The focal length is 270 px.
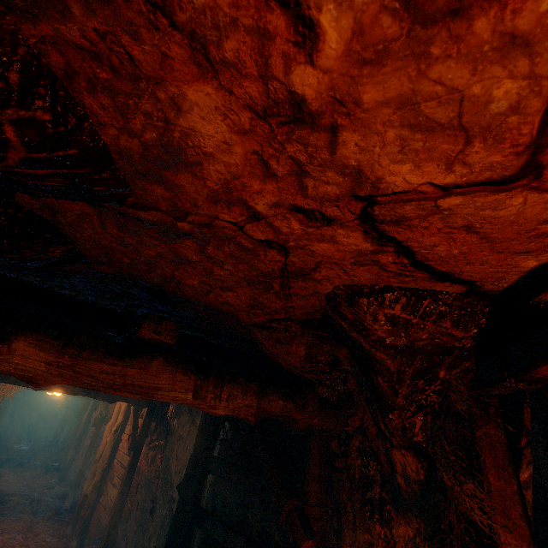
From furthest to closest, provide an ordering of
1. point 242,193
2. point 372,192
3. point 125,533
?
1. point 125,533
2. point 242,193
3. point 372,192

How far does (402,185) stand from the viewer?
1056 millimetres

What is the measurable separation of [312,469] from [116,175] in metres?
3.09

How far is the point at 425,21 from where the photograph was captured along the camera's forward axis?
24.4 inches

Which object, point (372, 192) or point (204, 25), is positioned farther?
point (372, 192)

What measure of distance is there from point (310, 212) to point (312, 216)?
1.0 inches

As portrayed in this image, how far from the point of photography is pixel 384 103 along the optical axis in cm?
80

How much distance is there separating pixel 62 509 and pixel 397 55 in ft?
50.8

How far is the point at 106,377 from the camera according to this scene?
178 centimetres

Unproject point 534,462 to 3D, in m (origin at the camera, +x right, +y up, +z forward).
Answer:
(1.59, -1.15, 1.67)

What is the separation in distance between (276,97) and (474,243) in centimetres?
114

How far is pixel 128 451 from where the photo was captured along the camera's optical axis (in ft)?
30.1

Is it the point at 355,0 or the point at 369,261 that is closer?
the point at 355,0

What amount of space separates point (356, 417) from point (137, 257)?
2.63m

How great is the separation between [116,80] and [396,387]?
2.52 metres

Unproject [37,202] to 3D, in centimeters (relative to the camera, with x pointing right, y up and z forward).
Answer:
(-137, 41, 158)

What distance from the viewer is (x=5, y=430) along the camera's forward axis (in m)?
23.6

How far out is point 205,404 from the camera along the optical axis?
2148mm

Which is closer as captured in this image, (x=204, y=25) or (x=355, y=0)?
(x=355, y=0)

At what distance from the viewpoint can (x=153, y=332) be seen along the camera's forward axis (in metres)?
1.94

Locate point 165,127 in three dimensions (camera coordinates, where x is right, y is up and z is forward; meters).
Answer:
(-0.44, 0.60, 1.12)

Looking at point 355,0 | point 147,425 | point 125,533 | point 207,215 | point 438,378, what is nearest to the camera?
point 355,0

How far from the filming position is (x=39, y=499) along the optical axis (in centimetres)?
1050
